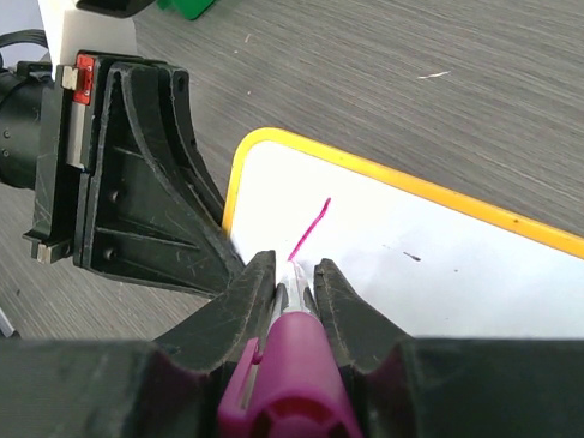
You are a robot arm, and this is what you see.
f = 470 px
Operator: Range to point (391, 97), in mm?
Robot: It's about 361 mm away.
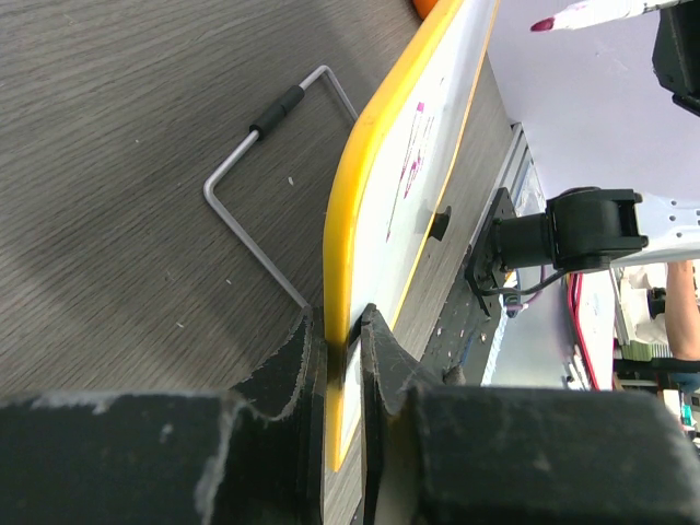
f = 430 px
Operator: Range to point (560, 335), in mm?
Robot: It's about 760 mm away.
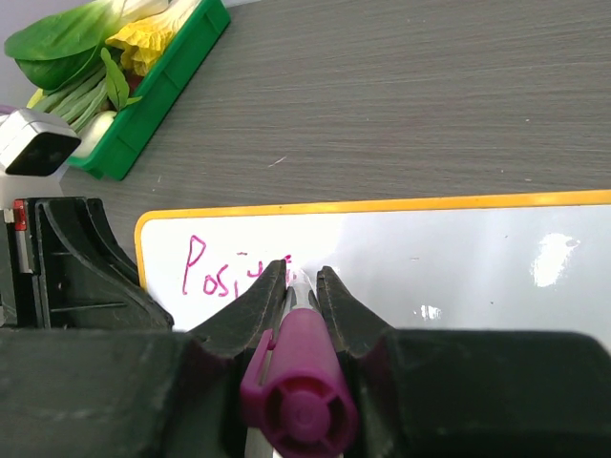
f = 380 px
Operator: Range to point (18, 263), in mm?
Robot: It's about 245 mm away.
